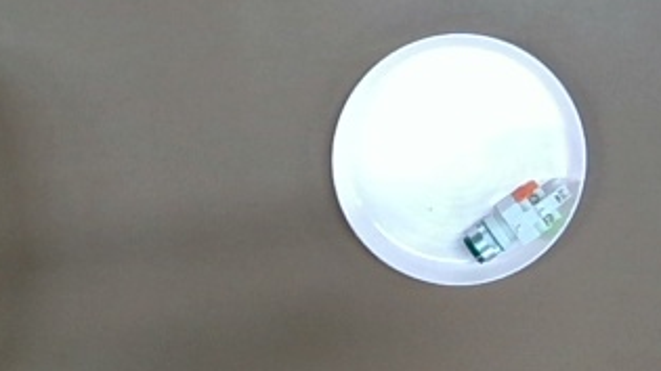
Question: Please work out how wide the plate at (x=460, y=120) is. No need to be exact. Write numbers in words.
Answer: Eighteen centimetres.

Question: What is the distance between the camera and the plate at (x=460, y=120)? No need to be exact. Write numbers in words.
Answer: Sixty centimetres.

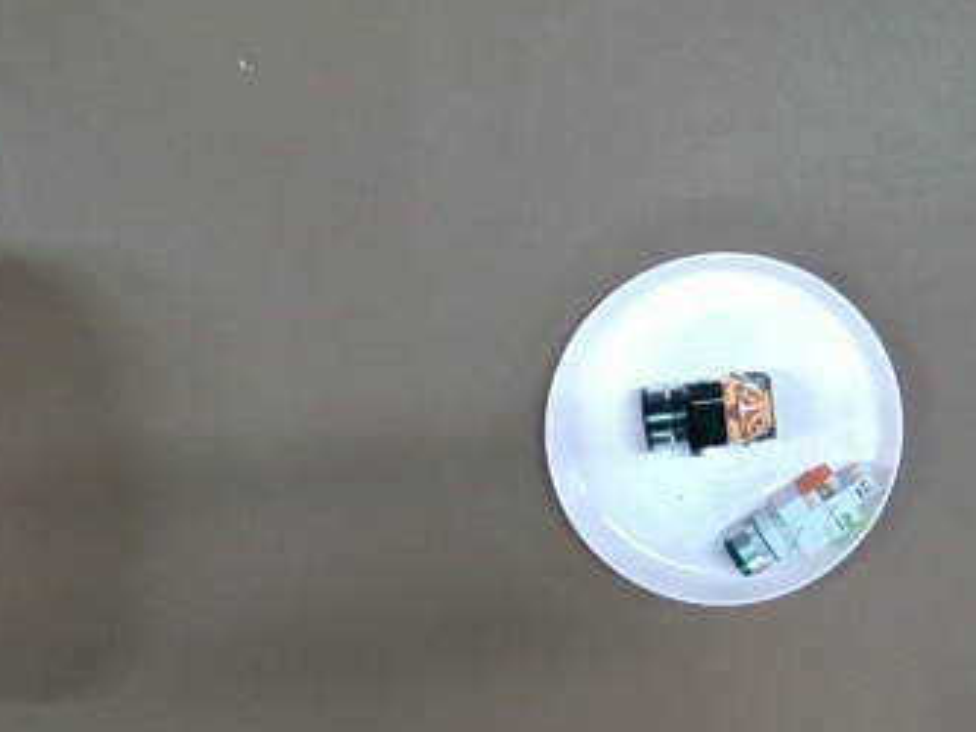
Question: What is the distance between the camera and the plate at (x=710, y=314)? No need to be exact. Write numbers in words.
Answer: Fifty-nine centimetres.

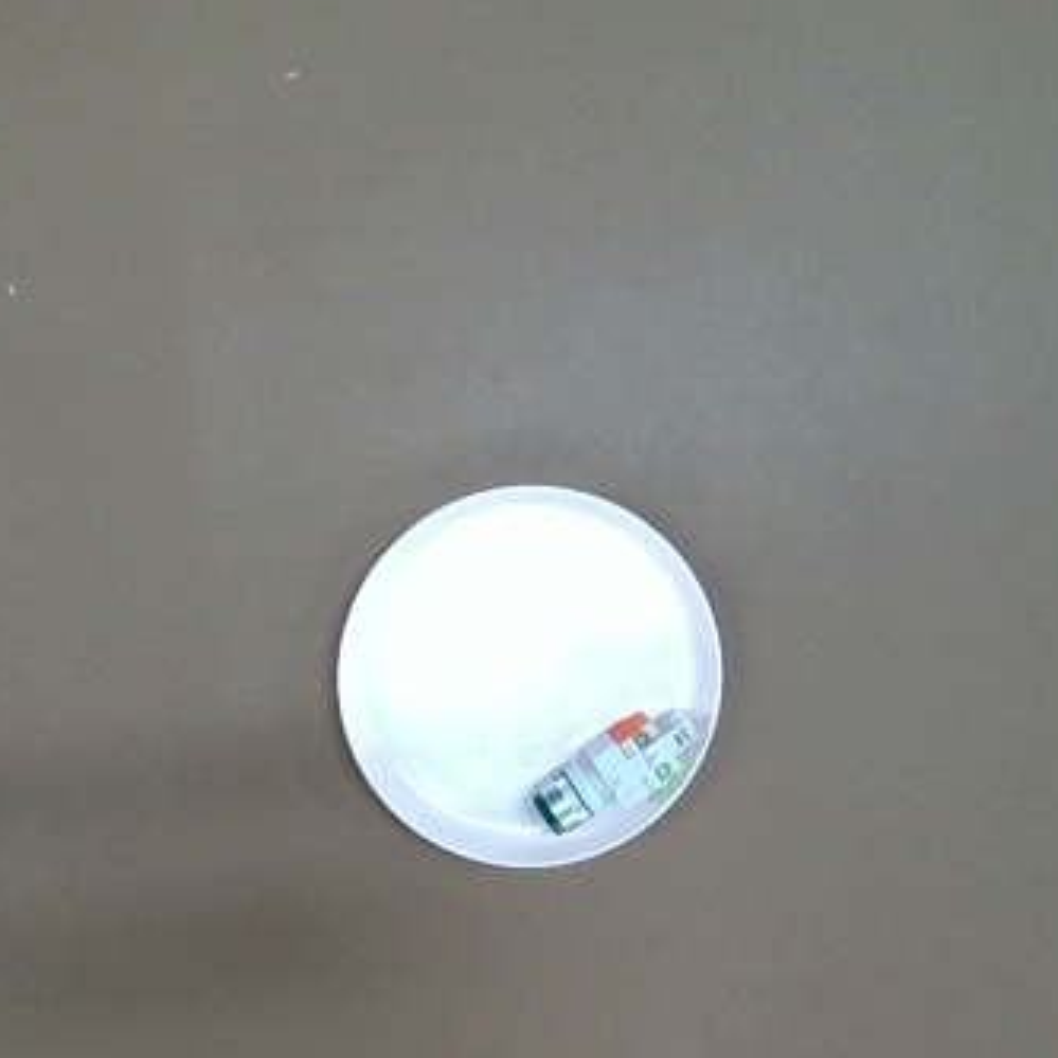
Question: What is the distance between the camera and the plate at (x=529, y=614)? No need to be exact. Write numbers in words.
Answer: Sixty centimetres.

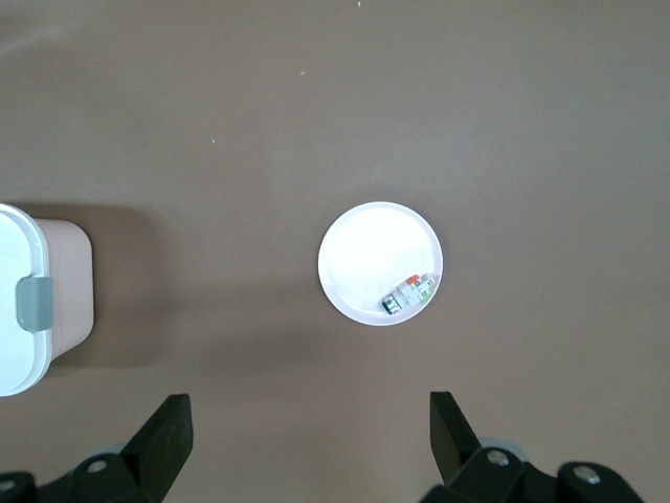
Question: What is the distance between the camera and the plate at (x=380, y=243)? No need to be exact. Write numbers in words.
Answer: Sixty-one centimetres.

